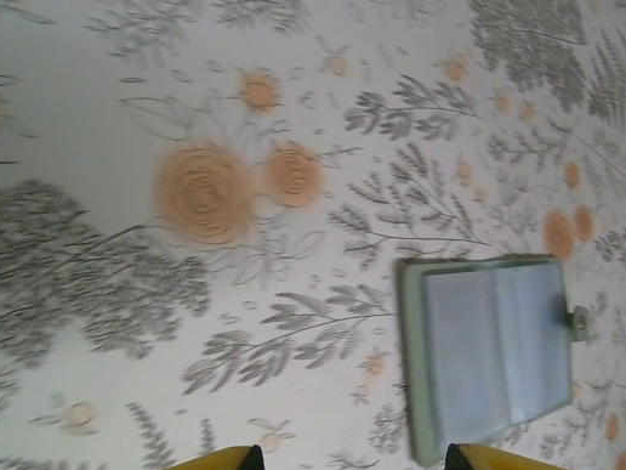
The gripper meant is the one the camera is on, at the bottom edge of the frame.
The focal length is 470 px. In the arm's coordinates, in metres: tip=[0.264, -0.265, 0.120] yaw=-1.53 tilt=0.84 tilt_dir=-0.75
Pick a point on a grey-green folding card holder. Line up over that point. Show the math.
Grey-green folding card holder: pixel (490, 330)
Going straight down, the gripper lands at: (181, 409)
Gap right in the picture ≈ 0.175 m
Gap up in the picture ≈ 0.029 m
Picture right, in the arm's axes = (cos(yaw), sin(yaw)) = (cos(-1.53), sin(-1.53)) = (0.041, -0.999)
Picture up, in the arm's axes = (-sin(yaw), cos(yaw)) = (0.999, 0.041)
Move = gap right * picture right + gap up * picture up = 0.175 * (0.041, -0.999) + 0.029 * (0.999, 0.041) = (0.036, -0.174) m
Target = tip + move = (0.264, -0.265) + (0.036, -0.174) = (0.300, -0.439) m
Distance to move = sqrt(0.036^2 + (-0.174)^2) = 0.178 m
Lined up before the move (within 0.02 m)? 0.178 >= 0.02, so no
